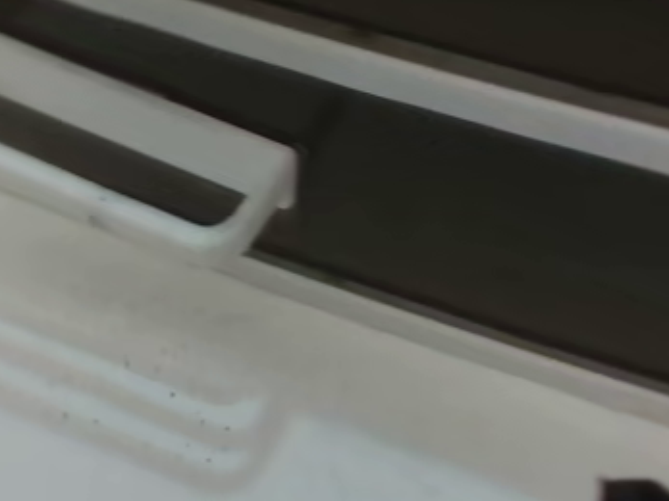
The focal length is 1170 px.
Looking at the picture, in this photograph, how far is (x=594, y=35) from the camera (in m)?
0.21

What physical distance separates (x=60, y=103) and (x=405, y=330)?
0.11m

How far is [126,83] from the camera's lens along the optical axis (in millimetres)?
283

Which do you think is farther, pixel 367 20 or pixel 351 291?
pixel 351 291

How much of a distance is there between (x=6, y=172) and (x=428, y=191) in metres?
0.10

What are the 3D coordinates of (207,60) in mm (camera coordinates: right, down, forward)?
(-29, -43, 264)

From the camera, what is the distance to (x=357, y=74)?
0.24 m

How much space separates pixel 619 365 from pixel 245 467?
0.10 meters

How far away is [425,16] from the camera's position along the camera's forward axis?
8.88 inches

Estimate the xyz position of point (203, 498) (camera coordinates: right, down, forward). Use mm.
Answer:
(-33, 63, 299)

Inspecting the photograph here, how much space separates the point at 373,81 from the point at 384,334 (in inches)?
4.10

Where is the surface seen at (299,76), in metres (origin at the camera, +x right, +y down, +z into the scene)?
(-0.008, -0.038, 0.254)

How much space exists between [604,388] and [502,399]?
2.6 centimetres

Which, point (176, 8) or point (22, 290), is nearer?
point (176, 8)

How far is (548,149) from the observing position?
0.795 ft

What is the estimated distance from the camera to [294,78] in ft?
0.84

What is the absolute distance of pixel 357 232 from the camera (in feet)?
0.97

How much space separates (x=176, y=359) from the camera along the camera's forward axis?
320mm

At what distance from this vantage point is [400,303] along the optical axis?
1.030ft
